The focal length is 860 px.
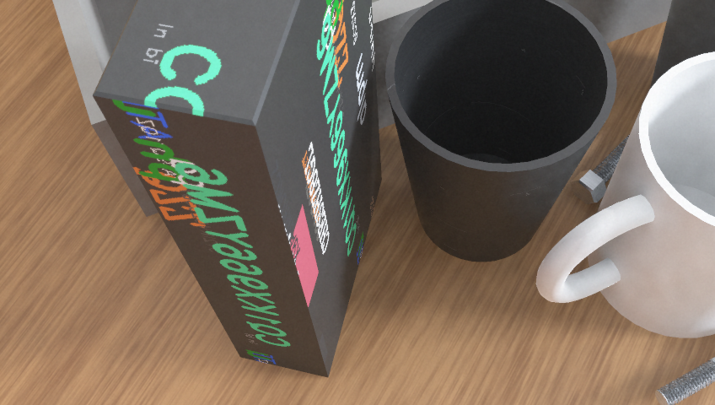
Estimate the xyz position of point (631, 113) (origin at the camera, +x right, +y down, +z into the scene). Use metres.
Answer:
(0.125, -0.041, 0.394)

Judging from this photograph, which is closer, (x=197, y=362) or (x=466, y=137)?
(x=197, y=362)

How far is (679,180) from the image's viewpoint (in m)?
0.368

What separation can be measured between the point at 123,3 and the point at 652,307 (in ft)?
0.953

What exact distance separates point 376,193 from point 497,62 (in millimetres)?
79

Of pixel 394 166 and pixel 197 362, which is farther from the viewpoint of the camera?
pixel 394 166

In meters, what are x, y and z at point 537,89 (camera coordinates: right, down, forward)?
(0.070, -0.044, 0.337)

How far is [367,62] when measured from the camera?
0.959ft

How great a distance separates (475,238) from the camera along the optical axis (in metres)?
0.335

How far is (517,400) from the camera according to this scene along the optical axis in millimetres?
336

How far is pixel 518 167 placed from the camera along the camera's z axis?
273 millimetres

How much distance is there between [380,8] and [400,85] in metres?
0.045

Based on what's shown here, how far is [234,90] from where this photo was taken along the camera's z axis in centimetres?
18.3

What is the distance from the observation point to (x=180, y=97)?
0.183 m

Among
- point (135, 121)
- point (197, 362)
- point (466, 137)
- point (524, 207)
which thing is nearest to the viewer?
point (135, 121)

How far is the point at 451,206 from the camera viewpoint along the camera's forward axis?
1.024ft

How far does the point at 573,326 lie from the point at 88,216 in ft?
0.703
